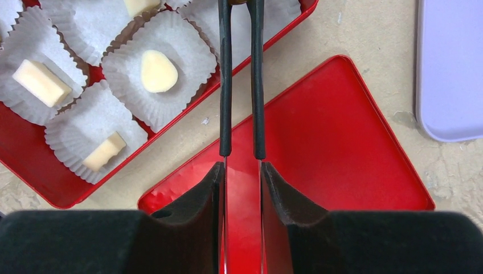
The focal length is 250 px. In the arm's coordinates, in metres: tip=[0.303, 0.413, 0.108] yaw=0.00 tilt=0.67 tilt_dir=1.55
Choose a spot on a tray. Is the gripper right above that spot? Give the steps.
Tray: at (336, 154)
Where the gripper would land: (242, 135)
Gap right in the image: about 0.093 m
Gap up in the image: about -0.020 m
Image right, in the arm's axes = (cos(yaw), sin(yaw)) = (cos(0.00), sin(0.00)) = (1.000, 0.000)
Image up, in the arm's axes = (-sin(yaw), cos(yaw)) = (0.000, 1.000)
Move = gap right * image right + gap up * image up = 0.093 * (1.000, 0.000) + (-0.020) * (0.000, 1.000) = (0.093, -0.020) m
Goal = tip + move = (0.303, 0.413) + (0.093, -0.020) = (0.396, 0.393) m
Length of the move = sqrt(0.093^2 + (-0.020)^2) = 0.095 m
Lined up (within 0.02 m)? 0.095 >= 0.02, so no
